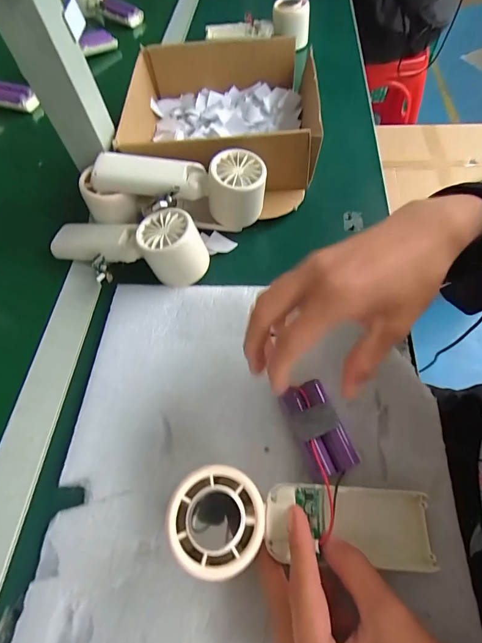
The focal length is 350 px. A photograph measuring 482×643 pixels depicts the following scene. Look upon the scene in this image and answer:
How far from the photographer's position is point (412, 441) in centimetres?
26.3

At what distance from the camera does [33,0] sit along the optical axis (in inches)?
9.94

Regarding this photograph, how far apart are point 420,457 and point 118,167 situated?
0.361 m

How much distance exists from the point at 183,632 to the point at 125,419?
5.58 inches

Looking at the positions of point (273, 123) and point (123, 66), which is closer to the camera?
point (273, 123)

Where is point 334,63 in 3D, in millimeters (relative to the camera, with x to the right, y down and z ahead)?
(169, -466, 613)

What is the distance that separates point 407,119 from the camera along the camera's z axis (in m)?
1.312

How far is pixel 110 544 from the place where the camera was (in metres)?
0.247

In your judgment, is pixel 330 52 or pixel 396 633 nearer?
pixel 396 633

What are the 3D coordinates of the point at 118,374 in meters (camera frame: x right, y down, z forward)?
(-0.104, 0.045, 0.306)

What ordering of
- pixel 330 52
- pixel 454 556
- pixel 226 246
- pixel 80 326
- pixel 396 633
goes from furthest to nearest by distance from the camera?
pixel 330 52, pixel 226 246, pixel 80 326, pixel 454 556, pixel 396 633

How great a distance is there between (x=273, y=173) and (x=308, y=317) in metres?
0.241

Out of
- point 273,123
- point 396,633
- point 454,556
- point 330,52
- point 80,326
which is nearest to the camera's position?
point 396,633

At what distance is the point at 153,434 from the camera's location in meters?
0.284

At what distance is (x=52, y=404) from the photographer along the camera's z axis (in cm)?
30.2

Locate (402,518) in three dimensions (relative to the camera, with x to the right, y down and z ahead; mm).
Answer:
(105, 127, 229)

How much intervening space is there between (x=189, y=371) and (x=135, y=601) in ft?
0.508

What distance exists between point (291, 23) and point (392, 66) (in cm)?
74.7

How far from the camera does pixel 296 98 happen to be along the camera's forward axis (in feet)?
1.461

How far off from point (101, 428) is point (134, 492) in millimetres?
57

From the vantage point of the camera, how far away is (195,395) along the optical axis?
11.75 inches

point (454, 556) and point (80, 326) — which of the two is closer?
point (454, 556)

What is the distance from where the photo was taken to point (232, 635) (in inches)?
8.72
